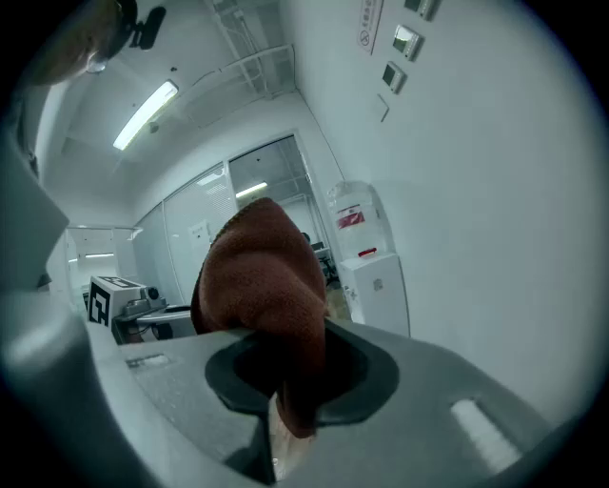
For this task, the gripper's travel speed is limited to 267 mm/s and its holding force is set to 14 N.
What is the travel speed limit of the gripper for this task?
The travel speed limit of the gripper is 267 mm/s.
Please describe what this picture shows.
The picture shows a wide-angle view of a white indoor room, with a reddish-brown fabric item at the gripper in the foreground, and a water dispenser, glass partitions and a lit ceiling light behind it.
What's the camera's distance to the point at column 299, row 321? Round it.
0.08 m
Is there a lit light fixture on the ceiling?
Yes, there is.
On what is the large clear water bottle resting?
The large clear water bottle is resting on top of a white dispenser.
